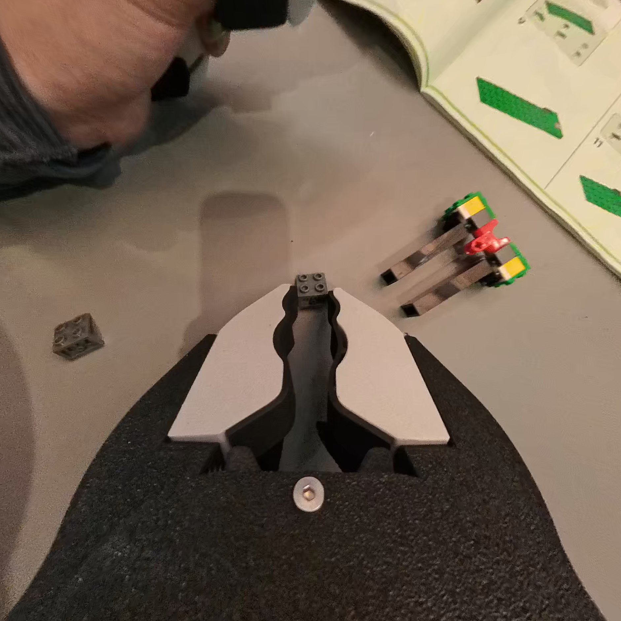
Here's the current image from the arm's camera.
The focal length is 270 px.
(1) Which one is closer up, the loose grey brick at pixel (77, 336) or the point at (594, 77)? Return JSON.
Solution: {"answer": "loose grey brick at pixel (77, 336)"}
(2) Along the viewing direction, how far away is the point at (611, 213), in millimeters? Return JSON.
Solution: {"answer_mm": 177}
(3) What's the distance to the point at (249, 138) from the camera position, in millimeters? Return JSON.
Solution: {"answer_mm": 157}
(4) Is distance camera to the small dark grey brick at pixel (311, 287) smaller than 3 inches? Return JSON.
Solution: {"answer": false}
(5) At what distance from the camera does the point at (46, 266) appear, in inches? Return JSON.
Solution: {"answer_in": 5}
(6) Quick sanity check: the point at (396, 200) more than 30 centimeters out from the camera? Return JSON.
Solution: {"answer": false}
